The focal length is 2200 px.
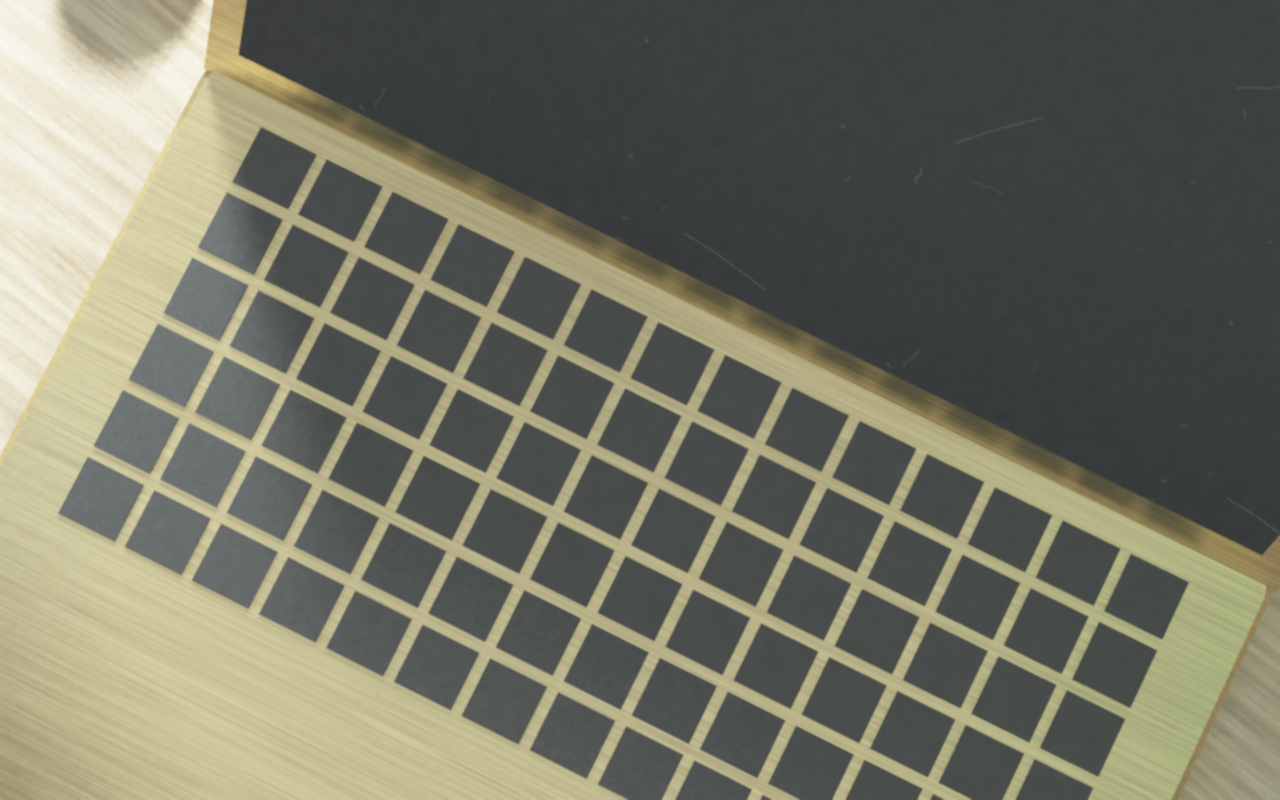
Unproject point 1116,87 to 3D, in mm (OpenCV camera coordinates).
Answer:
(101, -66, 467)

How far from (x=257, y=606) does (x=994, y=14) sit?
0.234 m

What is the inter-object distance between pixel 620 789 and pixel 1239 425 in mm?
175

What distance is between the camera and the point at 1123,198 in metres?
0.486

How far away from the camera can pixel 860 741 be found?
1.805 ft

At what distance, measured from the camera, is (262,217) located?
56.3 centimetres

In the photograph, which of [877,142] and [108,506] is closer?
[877,142]

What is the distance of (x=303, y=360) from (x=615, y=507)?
88mm

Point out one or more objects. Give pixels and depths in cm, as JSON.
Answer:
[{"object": "laptop", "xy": [664, 410], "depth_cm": 55.8}]

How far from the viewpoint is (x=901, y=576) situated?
0.554 m

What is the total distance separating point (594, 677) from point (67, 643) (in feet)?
0.435

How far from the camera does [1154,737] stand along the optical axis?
21.67 inches

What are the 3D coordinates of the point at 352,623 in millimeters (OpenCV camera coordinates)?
(-72, 56, 552)

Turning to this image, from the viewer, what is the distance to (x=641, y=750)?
1.800 feet

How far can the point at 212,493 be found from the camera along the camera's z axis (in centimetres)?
55.6

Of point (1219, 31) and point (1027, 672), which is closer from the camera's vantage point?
point (1219, 31)

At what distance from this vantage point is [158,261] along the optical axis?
56.3 centimetres

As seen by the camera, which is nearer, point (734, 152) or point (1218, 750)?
point (734, 152)
